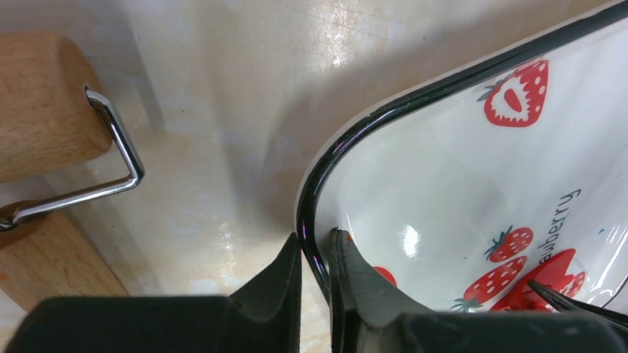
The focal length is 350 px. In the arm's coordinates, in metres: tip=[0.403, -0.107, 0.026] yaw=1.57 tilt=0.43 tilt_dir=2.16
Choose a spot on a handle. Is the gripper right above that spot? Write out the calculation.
Handle: pixel (39, 133)
Going straight down, the gripper lands at: (319, 237)
Error right in the picture ~ -0.068 m
Error up in the picture ~ 0.073 m
Picture right, in the arm's axes = (cos(yaw), sin(yaw)) = (cos(1.57), sin(1.57)) = (0.001, 1.000)
Picture up, in the arm's axes = (-sin(yaw), cos(yaw)) = (-1.000, 0.001)
Move = error right * picture right + error up * picture up = -0.068 * (0.001, 1.000) + 0.073 * (-1.000, 0.001) = (-0.073, -0.068) m
New position = tip + move = (0.403, -0.107) + (-0.073, -0.068) = (0.330, -0.175) m
Length of the move = sqrt((-0.073)**2 + (-0.068)**2) = 0.100 m
Lined up (within 0.02 m)? 0.100 >= 0.02, so no
